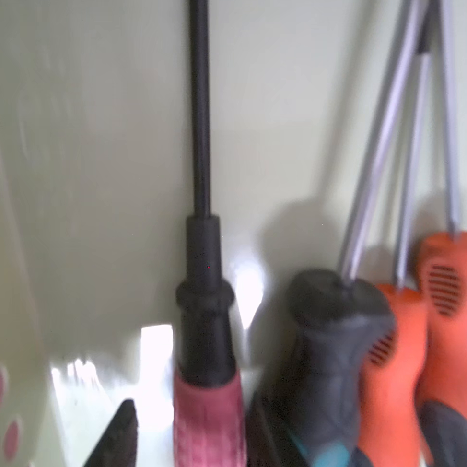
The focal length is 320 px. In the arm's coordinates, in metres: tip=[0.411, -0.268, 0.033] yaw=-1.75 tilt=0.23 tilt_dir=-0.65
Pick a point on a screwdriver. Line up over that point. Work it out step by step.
Screwdriver: at (208, 432)
Spot straight below the gripper: (198, 404)
Gap right in the picture ≈ 0.002 m
Gap up in the picture ≈ -0.001 m
Picture right, in the arm's axes = (cos(yaw), sin(yaw)) = (cos(-1.75), sin(-1.75)) = (-0.178, -0.984)
Picture up, in the arm's axes = (-sin(yaw), cos(yaw)) = (0.984, -0.178)
Move = gap right · picture right + gap up · picture up = 0.002 · (-0.178, -0.984) + (-0.001) · (0.984, -0.178) = (-0.001, -0.002) m
Goal = tip + move = (0.411, -0.268) + (-0.001, -0.002) = (0.410, -0.270) m
Distance to move = √((-0.001)² + (-0.002)²) = 0.002 m
Already lined up (within 0.02 m)? 0.002 < 0.02, so yes
